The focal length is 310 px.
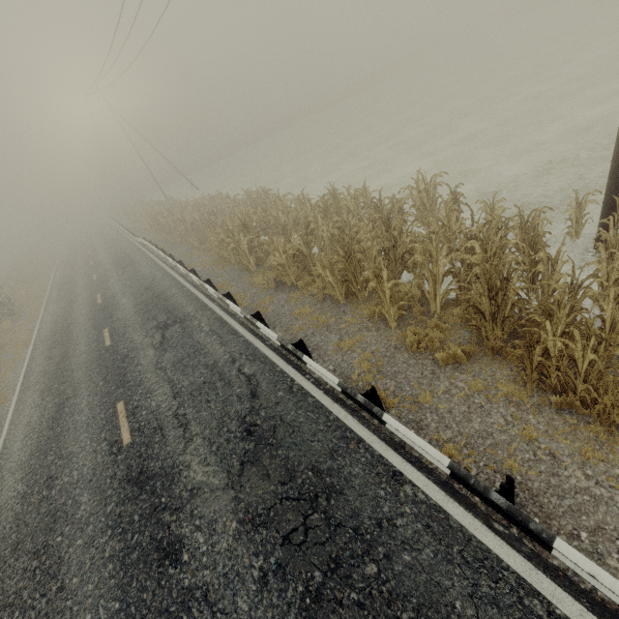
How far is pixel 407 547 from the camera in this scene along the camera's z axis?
12.2 feet

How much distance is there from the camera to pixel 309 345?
758 cm

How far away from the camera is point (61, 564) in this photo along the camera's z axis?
5246 millimetres

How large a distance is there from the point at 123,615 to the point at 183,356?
557 centimetres

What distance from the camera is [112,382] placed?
30.2 feet

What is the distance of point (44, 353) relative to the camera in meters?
13.5

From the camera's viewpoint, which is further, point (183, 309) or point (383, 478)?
point (183, 309)

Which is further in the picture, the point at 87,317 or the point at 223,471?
the point at 87,317

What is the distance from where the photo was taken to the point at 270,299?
10.1m

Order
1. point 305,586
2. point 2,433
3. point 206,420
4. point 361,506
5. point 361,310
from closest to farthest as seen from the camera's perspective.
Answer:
point 305,586 → point 361,506 → point 206,420 → point 361,310 → point 2,433

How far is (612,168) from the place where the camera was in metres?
5.82

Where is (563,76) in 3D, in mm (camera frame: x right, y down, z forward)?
(15535, -14233, 18938)

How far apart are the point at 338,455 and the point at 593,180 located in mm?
10907

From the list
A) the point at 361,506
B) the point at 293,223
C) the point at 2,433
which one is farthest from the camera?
the point at 293,223

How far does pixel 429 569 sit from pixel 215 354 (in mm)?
6531

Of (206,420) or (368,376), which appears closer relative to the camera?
(368,376)
